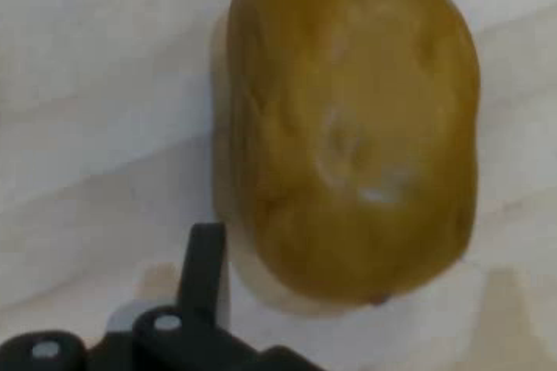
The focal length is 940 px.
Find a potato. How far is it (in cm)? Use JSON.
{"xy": [355, 83], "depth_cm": 21.1}
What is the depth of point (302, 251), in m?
0.212
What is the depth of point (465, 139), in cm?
21.6
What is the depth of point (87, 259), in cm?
24.9
